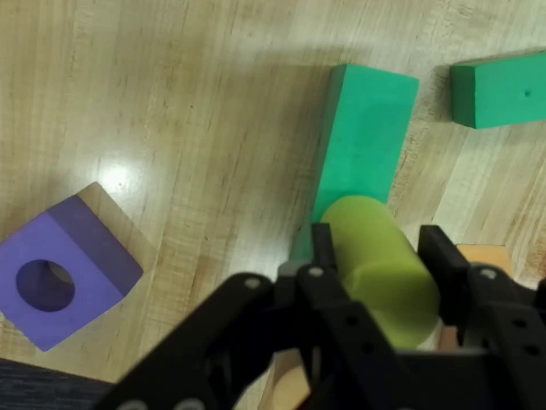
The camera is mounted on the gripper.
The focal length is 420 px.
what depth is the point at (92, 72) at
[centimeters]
28.4
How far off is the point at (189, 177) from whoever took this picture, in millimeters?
300
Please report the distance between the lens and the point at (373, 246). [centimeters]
15.1
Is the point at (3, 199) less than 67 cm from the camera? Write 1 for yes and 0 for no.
1
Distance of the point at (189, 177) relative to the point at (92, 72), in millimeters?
92
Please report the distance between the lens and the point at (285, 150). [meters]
0.289
